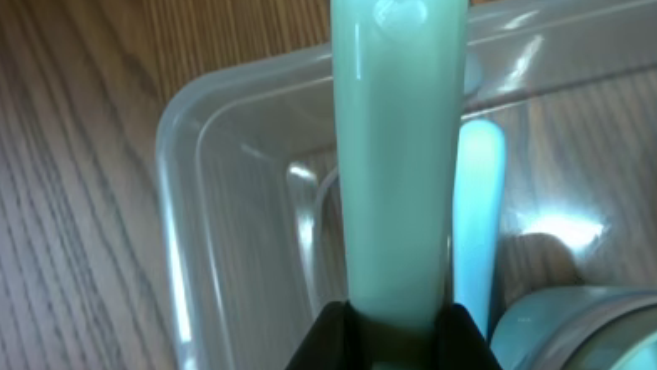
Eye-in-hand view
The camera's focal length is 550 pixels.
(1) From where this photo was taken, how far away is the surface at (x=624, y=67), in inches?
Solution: 9 in
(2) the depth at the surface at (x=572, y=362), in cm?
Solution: 12 cm
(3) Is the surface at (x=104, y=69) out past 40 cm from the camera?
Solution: No
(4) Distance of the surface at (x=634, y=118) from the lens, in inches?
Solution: 9 in
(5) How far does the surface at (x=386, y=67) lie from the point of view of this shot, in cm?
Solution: 7 cm
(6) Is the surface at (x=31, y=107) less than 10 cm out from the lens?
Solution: No
